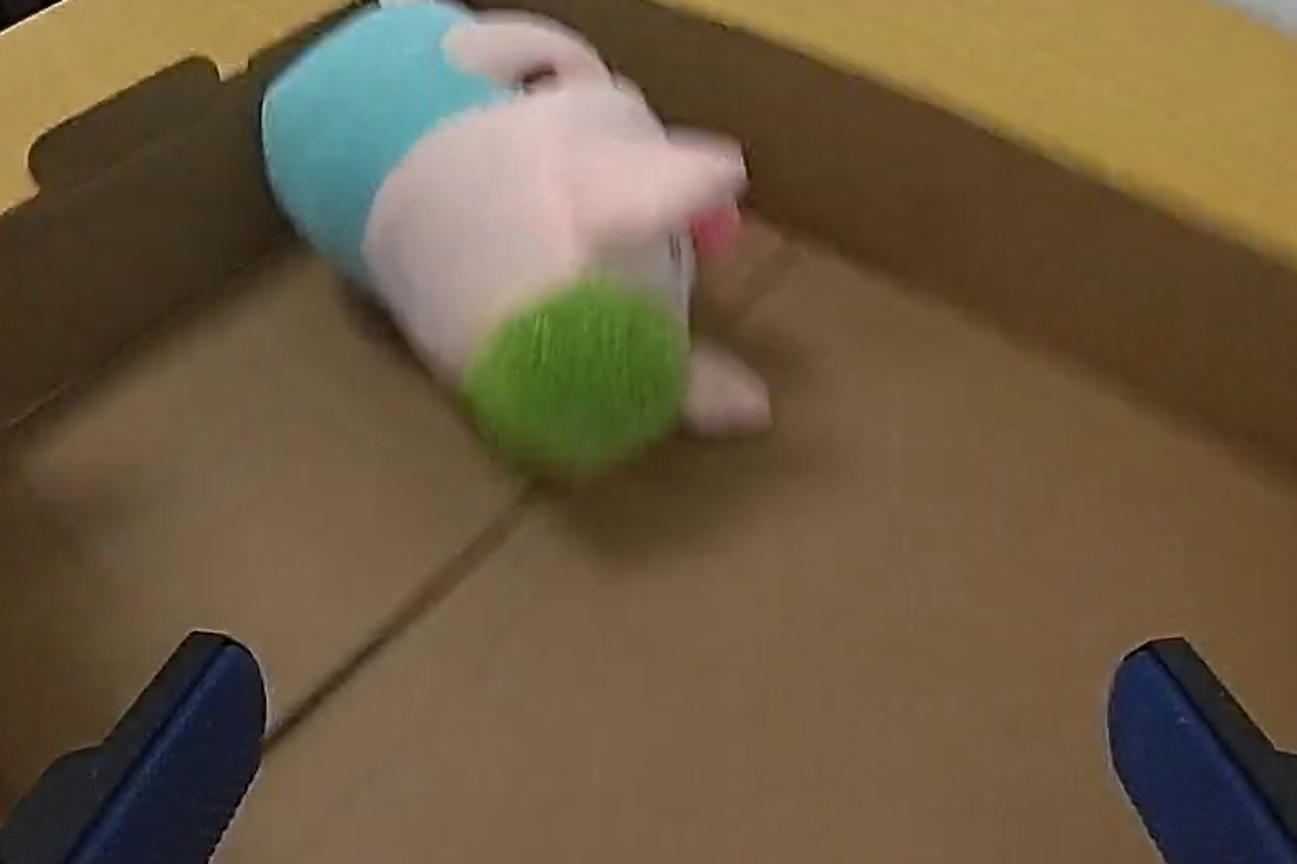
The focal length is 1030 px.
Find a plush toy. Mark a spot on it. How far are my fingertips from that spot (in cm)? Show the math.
Where the fingertips would meet: pixel (694, 619), depth ≈ 12.9 cm
Plush toy: pixel (465, 162), depth ≈ 26.4 cm
Forward = object depth − fingertip depth = 26.4 − 12.9 = 13.5 cm
Right of the fingertips ≈ -5.9 cm
Down from the fingertips ≈ -8.3 cm
Distance = √(forward² + right² + down²) = √(13.5² + (-5.9)² + (-8.3)²) = 16.9 cm
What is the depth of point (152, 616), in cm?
26.0
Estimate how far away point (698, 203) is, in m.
0.264
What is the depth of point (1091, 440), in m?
0.311
